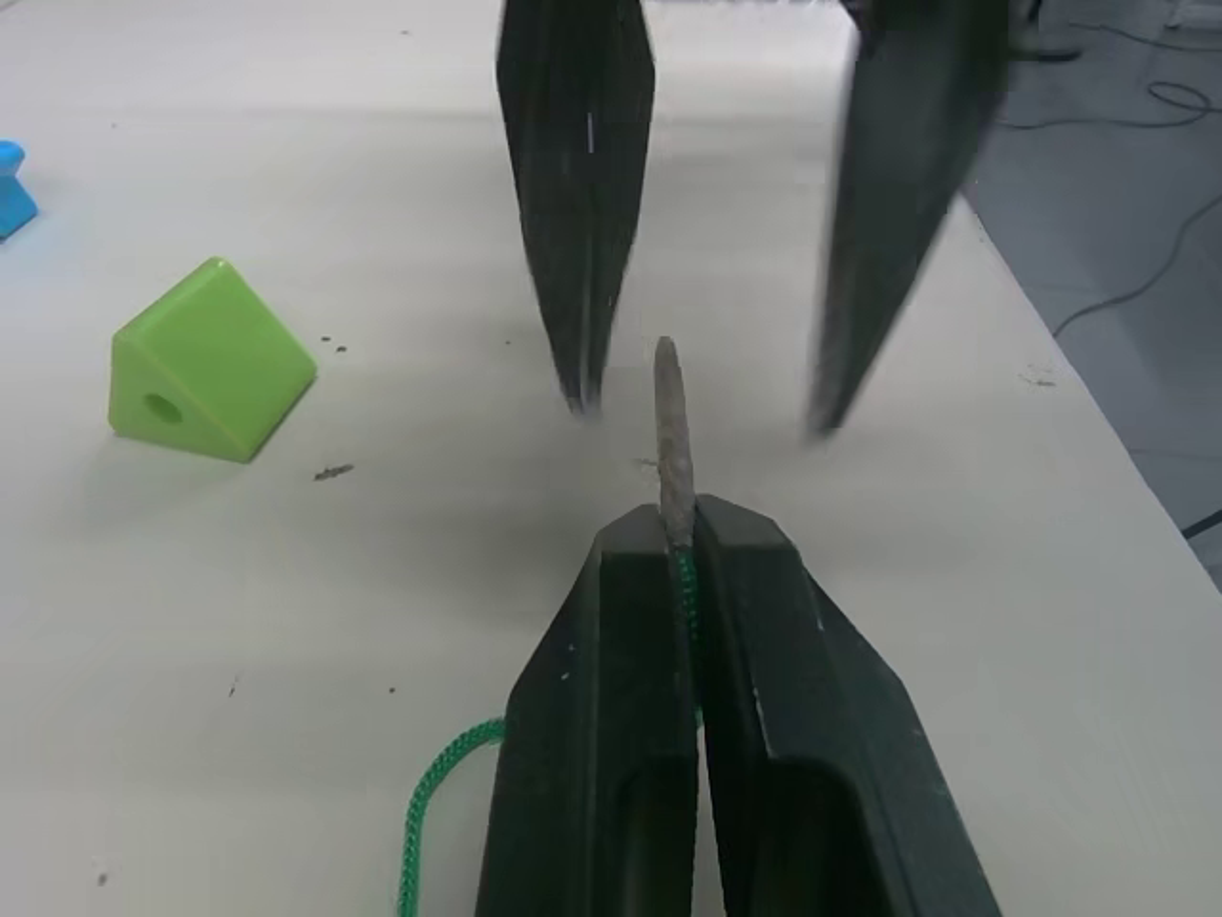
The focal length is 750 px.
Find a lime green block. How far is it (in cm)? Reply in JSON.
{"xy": [210, 363], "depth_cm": 14.3}
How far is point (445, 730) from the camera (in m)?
0.112
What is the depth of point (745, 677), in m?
0.066
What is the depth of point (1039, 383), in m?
0.171
